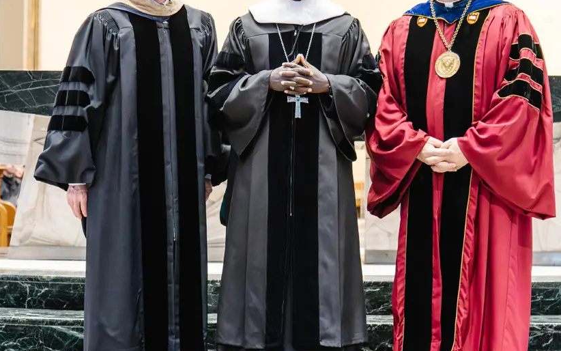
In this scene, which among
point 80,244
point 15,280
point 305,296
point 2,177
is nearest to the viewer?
point 305,296

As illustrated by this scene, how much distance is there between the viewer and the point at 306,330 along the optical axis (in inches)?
129

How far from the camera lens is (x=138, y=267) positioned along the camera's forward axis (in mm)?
3424

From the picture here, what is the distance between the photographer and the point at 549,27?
12.6 metres

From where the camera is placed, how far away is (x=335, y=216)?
11.0 ft

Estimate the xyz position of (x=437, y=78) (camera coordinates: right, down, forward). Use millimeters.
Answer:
(583, -359, 3467)

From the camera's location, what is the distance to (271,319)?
3285 mm

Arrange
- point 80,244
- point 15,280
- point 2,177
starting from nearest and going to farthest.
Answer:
point 15,280, point 80,244, point 2,177

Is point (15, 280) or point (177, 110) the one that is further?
point (15, 280)

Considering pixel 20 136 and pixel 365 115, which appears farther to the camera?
pixel 20 136

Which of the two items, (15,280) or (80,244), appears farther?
(80,244)

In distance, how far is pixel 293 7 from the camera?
3.41m

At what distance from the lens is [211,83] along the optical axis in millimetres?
3408

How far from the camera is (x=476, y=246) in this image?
11.2 feet

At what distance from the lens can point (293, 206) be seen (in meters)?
3.35

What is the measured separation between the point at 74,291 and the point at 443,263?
1.84 metres

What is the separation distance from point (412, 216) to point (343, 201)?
279 millimetres

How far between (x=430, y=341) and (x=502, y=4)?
128 centimetres

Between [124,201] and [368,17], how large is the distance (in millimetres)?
9463

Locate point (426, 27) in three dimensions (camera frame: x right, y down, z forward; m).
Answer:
(0.55, -0.56, 3.53)

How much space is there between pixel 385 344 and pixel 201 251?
1.05m

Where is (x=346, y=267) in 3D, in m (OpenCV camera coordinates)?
(0.24, 0.33, 3.37)

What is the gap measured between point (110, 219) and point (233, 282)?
504 millimetres
